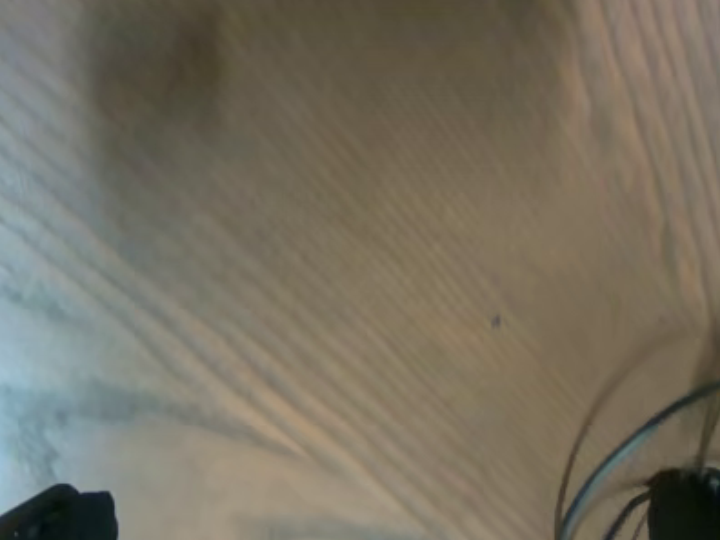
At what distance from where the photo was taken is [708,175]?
28.6cm

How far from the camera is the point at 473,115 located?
219mm

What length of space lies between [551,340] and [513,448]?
5.9 cm

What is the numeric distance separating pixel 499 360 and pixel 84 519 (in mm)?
210

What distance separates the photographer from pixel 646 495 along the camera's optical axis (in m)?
0.36

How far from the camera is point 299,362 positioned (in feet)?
0.73

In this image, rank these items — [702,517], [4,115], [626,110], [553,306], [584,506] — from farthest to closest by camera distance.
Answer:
[584,506]
[553,306]
[626,110]
[4,115]
[702,517]

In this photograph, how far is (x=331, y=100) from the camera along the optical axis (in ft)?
0.64

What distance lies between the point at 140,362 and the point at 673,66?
24.6 centimetres

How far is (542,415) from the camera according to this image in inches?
11.54

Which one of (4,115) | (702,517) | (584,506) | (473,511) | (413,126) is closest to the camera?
(702,517)

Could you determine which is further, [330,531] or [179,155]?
[330,531]

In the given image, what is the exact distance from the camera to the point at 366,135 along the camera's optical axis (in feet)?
0.67

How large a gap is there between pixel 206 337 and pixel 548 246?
0.488ft

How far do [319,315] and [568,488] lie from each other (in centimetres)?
19.8

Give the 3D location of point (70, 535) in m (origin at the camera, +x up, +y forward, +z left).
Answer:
(-0.037, 0.081, 0.040)

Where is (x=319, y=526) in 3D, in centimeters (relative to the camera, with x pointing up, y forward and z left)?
(-11.2, 25.4, 1.8)

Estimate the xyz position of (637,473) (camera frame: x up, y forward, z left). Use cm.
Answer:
(-12.4, 34.9, -16.9)

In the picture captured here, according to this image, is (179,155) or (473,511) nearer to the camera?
(179,155)

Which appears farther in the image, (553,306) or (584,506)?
(584,506)

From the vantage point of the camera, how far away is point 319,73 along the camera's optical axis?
0.626 feet

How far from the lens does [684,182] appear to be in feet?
0.92

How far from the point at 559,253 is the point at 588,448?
12.6 cm
